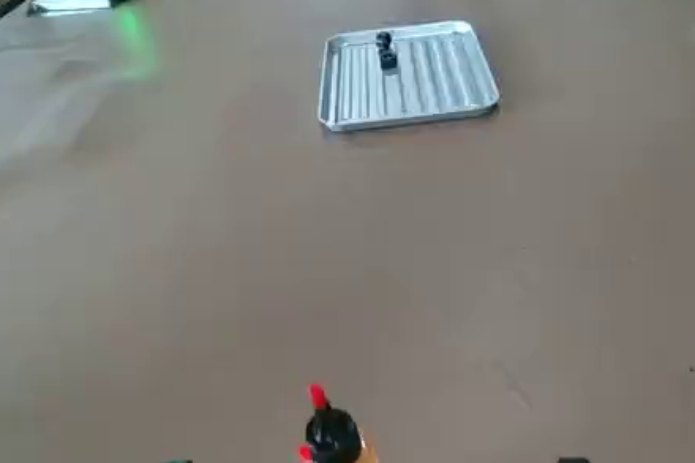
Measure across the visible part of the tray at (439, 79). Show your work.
Actual span ≈ 20.1 cm
Edge pixels: (320, 84), (488, 66)
Apparent span = √((488 − 320)² + (84 − 66)²) = 169 px
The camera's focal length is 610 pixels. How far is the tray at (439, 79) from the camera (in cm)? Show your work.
Distance = focal length × actual span / apparent span = 610 × 20.1 / 169 = 72.6 cm
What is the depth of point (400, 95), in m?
0.702
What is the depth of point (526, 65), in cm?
74.3
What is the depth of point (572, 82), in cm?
69.9
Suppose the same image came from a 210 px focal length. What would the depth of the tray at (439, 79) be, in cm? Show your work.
Distance = focal length × actual span / apparent span = 210 × 20.1 / 169 = 25.0 cm
